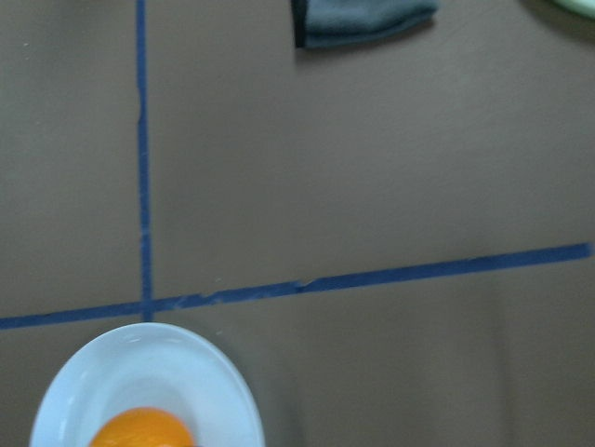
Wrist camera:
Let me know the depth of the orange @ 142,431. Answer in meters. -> 0.319 m.
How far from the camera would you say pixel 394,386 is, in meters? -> 0.304 m.
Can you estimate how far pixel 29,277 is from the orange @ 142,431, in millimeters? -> 177 mm.
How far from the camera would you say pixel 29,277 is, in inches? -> 15.1 in.
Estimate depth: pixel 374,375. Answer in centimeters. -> 30.8 cm.
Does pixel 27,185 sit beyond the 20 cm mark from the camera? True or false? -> True.
